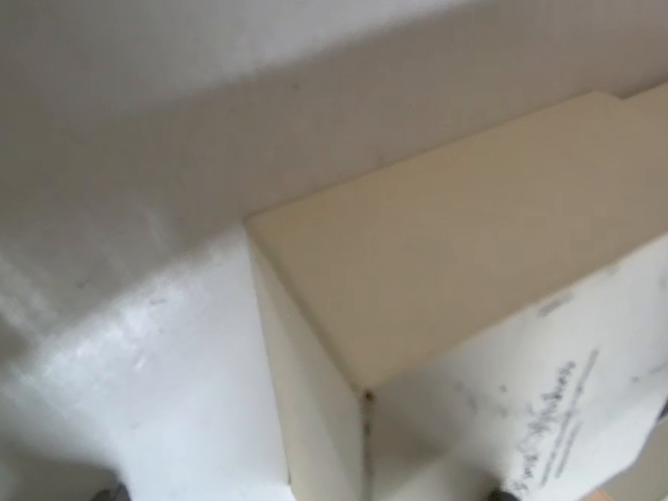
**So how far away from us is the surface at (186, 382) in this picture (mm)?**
Depth: 89 millimeters.

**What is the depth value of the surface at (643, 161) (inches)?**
Approximately 3 inches.

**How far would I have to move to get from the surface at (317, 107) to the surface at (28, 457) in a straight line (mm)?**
That's roughly 70 millimeters.

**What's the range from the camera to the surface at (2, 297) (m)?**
Maybe 0.06 meters.

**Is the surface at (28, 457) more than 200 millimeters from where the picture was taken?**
No.

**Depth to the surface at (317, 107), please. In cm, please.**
7 centimeters, roughly.

